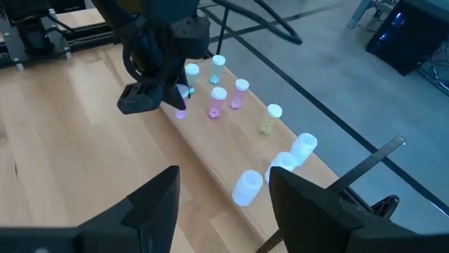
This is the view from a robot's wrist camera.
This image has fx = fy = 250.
gripper opening for the small whitish cylindrical bottle located at (250, 183):
3.3 centimeters
range the pink bottle located at (181, 116) to the small whitish cylindrical bottle located at (250, 183):
20.3 centimeters
